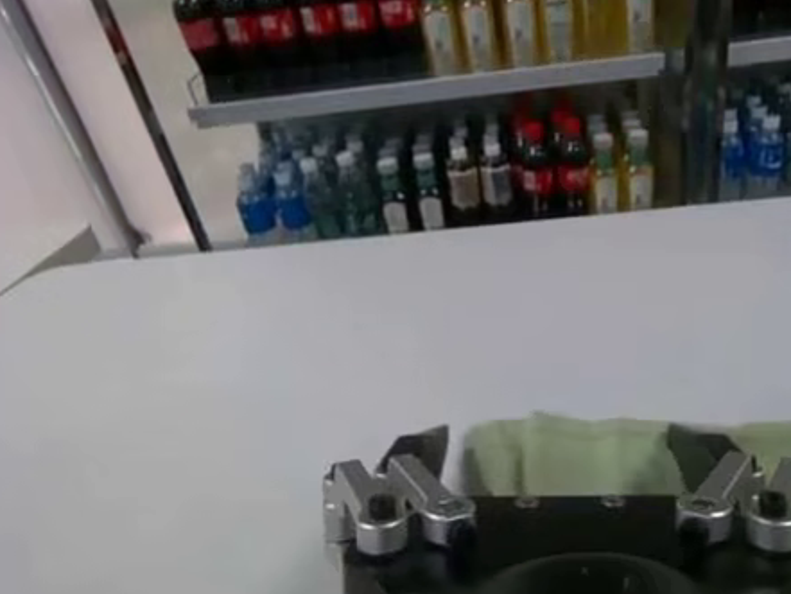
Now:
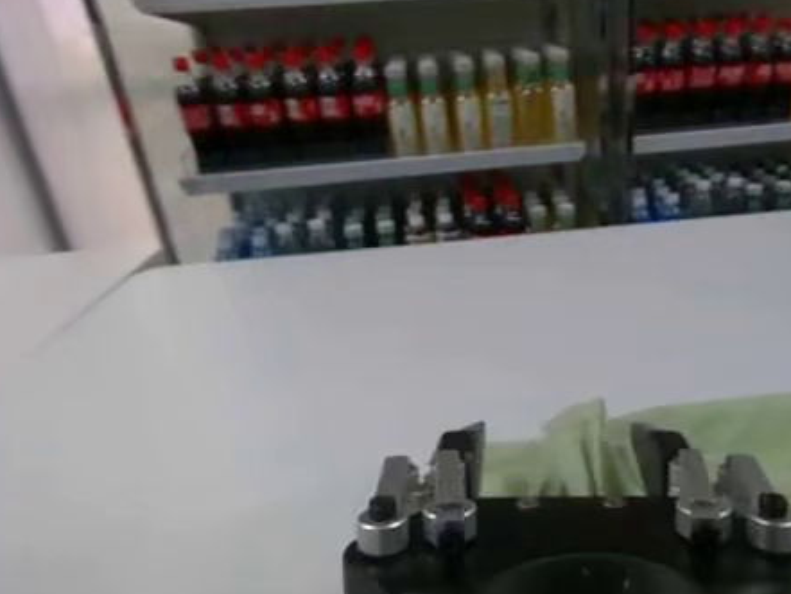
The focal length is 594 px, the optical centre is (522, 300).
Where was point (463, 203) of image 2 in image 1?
[515, 131]
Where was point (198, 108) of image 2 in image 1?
[199, 23]
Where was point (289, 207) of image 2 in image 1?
[318, 137]
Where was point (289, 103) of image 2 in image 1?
[304, 12]
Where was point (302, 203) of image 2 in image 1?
[332, 132]
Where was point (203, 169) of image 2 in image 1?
[213, 97]
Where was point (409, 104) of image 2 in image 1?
[447, 9]
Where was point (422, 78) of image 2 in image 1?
out of view
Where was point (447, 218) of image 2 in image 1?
[495, 150]
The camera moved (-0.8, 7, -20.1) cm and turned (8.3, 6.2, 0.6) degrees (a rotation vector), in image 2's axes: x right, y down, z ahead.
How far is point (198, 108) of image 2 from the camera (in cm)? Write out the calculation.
Same point in image 1: (199, 23)
Lens distortion: small
Corrected for the turn = (199, 23) rotated by (-8.3, -6.2, -0.6) degrees = (129, 111)
Disparity in x = 129 - 198 = -69 px
Pixels from centre = 129 - 522 = -393 px
Depth = (focal length * move right - pixels from centre * move ahead) / disparity = (594 * (-0.8) - (-393) * (-20.1)) / (-69) = (-475.2 - 7899.3) / (-69) = -8374.5 / (-69) = 121.4 cm
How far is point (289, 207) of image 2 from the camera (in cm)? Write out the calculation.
Same point in image 1: (318, 137)
Lens distortion: small
Corrected for the turn = (318, 137) rotated by (-8.3, -6.2, -0.6) degrees = (249, 224)
Disparity in x = 249 - 289 = -40 px
Pixels from centre = 249 - 522 = -273 px
Depth = (focal length * move right - pixels from centre * move ahead) / disparity = (594 * (-0.8) - (-273) * (-20.1)) / (-40) = (-475.2 - 5487.3) / (-40) = -5962.5 / (-40) = 149.1 cm
